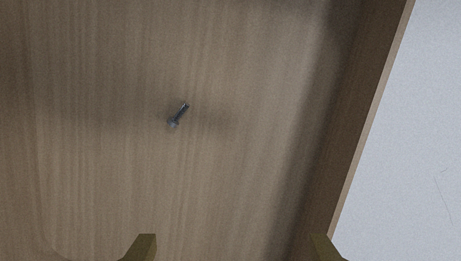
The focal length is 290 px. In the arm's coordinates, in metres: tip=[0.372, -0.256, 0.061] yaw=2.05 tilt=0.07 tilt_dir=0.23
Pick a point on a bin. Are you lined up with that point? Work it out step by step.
Bin: at (224, 153)
Spot straight below the gripper: (234, 149)
Offset right in the picture ≈ -0.008 m
Offset up in the picture ≈ -0.004 m
Picture right, in the arm's axes = (cos(yaw), sin(yaw)) = (cos(2.05), sin(2.05)) = (-0.461, 0.887)
Picture up, in the arm's axes = (-sin(yaw), cos(yaw)) = (-0.887, -0.461)
Move = offset right · picture right + offset up · picture up = -0.008 · (-0.461, 0.887) + (-0.004) · (-0.887, -0.461) = (0.007, -0.005) m
Goal = tip + move = (0.372, -0.256) + (0.007, -0.005) = (0.379, -0.261) m
Length of the move = √(0.007² + (-0.005)²) = 0.009 m
Lined up (within 0.02 m)? 0.009 < 0.02, so yes
